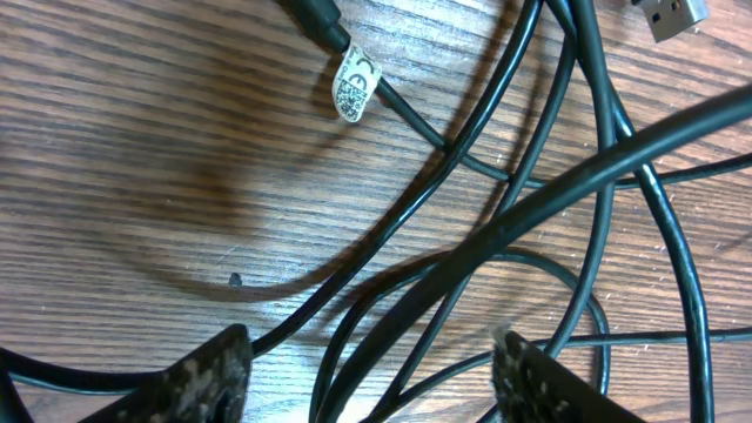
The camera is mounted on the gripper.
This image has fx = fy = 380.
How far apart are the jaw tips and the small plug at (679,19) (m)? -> My estimate: 0.118 meters.
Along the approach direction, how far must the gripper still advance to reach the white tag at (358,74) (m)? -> It's 0.027 meters.
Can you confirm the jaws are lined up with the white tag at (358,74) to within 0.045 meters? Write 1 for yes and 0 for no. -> 0
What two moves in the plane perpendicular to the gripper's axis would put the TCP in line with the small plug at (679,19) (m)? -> It's 0.082 meters right and 0.074 meters up.
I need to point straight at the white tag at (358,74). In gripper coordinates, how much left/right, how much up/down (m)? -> Move 0.004 meters left and 0.062 meters up.
